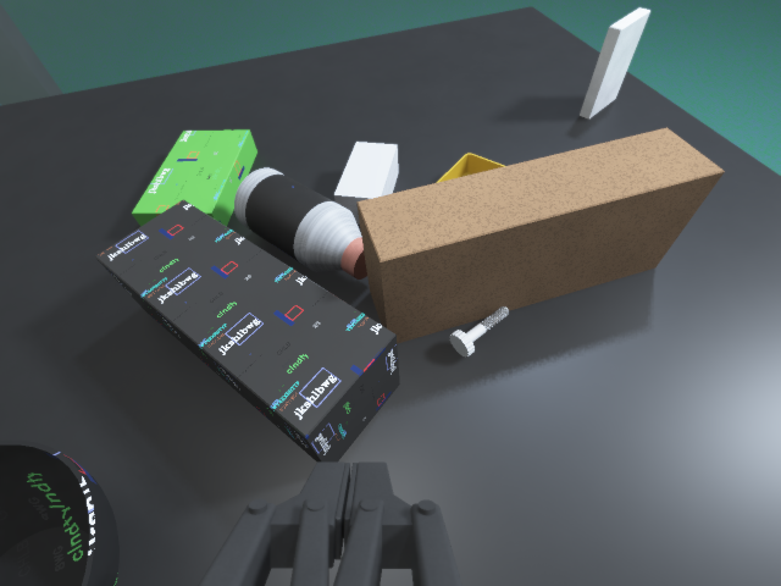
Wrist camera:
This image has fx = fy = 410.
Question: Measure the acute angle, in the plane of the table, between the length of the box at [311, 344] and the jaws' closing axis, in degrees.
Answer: 38°.

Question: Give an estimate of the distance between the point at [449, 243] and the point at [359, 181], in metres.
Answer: 0.16 m.

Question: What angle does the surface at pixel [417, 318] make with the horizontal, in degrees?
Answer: 90°.

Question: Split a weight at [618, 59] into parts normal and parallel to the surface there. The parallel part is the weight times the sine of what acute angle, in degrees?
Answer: 89°.

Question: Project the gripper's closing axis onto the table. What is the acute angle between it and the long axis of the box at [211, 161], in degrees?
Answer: 87°.

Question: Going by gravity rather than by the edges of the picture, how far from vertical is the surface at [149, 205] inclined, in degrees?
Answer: 90°.

